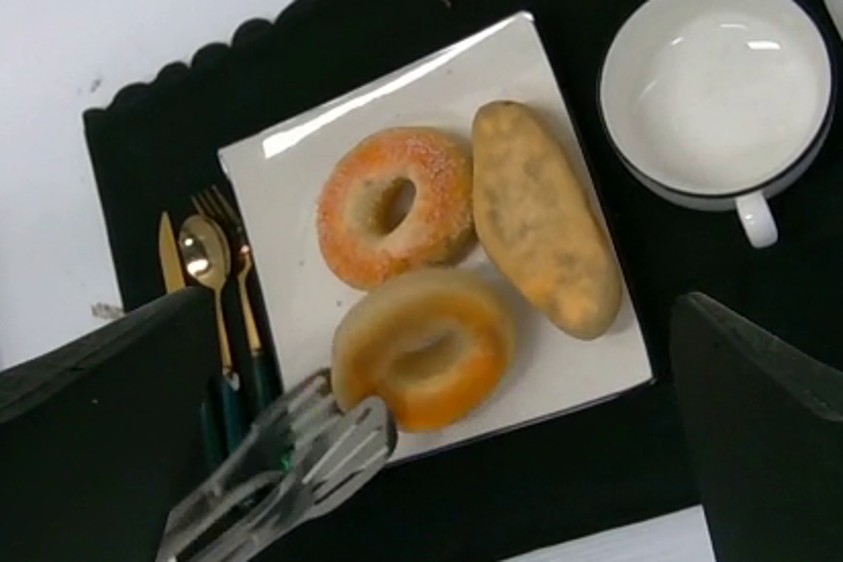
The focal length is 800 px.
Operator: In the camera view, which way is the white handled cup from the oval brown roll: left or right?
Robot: right
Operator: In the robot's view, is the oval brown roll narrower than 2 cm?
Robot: no
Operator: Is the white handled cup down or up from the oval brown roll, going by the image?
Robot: up
